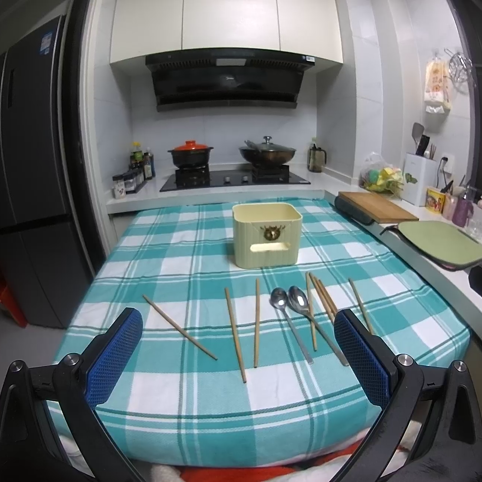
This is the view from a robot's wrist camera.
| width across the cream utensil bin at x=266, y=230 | 15.9 centimeters. |
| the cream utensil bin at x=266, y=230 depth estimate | 51.4 centimeters. |
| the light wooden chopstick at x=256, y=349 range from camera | 34.6 centimeters. |
